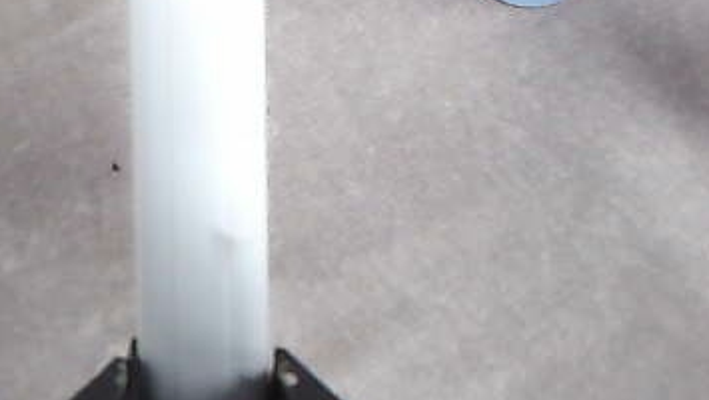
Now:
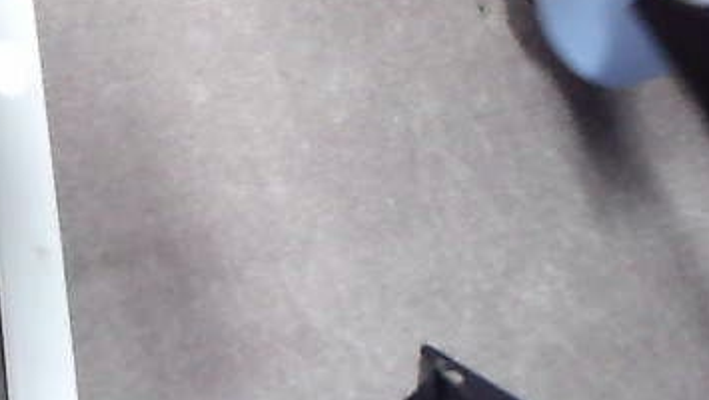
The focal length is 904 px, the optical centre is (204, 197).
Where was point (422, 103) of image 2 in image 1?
[468, 83]
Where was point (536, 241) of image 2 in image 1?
[598, 178]
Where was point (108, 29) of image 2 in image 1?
hidden
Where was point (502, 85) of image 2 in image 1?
[540, 46]
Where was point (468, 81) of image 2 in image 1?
[507, 51]
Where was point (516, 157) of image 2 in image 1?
[565, 108]
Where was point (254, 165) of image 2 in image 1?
[331, 175]
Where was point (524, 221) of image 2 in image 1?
[583, 163]
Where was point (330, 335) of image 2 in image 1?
[426, 303]
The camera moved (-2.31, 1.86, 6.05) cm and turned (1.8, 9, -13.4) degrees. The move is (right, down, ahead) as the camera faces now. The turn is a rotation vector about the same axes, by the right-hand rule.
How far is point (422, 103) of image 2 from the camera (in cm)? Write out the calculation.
Match in image 1: (468, 83)
Lens distortion: small
Corrected for the turn = (468, 83) rotated by (-1.8, -9, 13.4) degrees = (335, 161)
Shift in x = 335 - 422 = -87 px
Pixels from centre = 335 - 204 = 131 px
Depth = (focal length × move right - pixels from centre × move ahead) / shift = (904 × (-2.31) - 131 × 6.05) / (-87) = (-2088.24 - 792.55) / (-87) = -2880.79 / (-87) = 33.1 cm
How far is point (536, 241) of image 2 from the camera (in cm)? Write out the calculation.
Match in image 1: (598, 178)
Lens distortion: small
Corrected for the turn = (598, 178) rotated by (-1.8, -9, 13.4) degrees = (431, 278)
Shift in x = 431 - 536 = -105 px
Pixels from centre = 431 - 204 = 227 px
Depth = (focal length × move right - pixels from centre × move ahead) / shift = (904 × (-2.31) - 227 × 6.05) / (-105) = (-2088.24 - 1373.35) / (-105) = -3461.59 / (-105) = 33.0 cm
